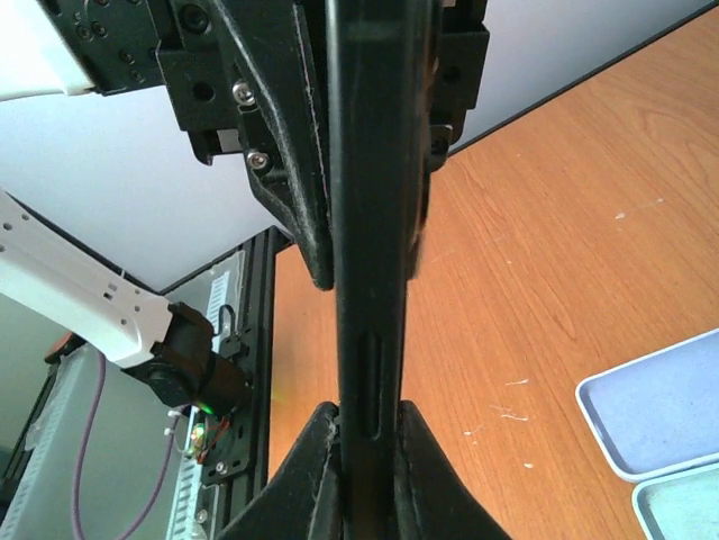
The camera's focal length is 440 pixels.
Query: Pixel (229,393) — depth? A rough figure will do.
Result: Estimated at 50 cm.
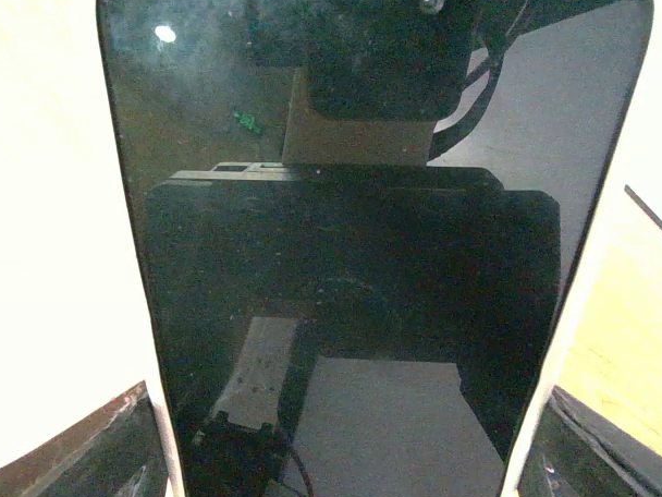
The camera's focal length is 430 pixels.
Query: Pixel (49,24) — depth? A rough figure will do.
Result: Estimated at 37 cm.
